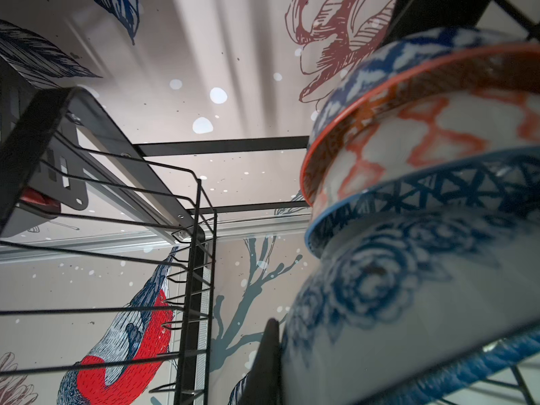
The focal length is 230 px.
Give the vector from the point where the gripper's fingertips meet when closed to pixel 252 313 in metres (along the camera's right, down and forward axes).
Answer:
(-0.048, 0.215, 0.493)

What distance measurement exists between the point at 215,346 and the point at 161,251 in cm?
27.6

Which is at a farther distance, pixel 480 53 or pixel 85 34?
pixel 85 34

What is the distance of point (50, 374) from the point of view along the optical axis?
56.8cm

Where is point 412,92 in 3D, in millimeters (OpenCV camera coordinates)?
(47, -34, 70)

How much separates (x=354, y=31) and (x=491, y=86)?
21.9cm

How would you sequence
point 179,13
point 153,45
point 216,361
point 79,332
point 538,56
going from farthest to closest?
point 79,332 → point 216,361 → point 153,45 → point 179,13 → point 538,56

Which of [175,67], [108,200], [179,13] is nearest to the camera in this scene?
[179,13]

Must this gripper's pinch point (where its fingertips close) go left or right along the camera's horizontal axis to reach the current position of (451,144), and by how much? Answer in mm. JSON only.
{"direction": "right", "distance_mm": 41}

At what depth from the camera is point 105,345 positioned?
58.5 centimetres

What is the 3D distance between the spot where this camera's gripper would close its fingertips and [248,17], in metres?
0.26

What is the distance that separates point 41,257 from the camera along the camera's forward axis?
0.67 meters

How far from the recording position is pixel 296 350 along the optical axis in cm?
6.6

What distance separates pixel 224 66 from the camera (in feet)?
0.89

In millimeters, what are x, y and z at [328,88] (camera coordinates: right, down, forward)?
(79, -142, 295)

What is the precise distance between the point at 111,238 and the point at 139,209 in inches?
10.47

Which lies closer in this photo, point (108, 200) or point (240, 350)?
point (108, 200)

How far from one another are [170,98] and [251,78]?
0.360 feet

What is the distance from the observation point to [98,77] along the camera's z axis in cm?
28.2

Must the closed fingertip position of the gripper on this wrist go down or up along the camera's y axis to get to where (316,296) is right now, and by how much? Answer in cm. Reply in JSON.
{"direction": "up", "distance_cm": 2.2}

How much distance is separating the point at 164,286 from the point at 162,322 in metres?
0.08

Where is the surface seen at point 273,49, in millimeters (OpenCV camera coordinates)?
(5, -161, 255)

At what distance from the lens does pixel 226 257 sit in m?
0.64

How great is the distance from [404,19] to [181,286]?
0.67m

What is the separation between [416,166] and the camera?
5.8cm

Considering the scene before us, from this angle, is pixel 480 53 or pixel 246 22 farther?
pixel 246 22

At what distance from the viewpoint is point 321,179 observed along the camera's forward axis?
0.11 meters
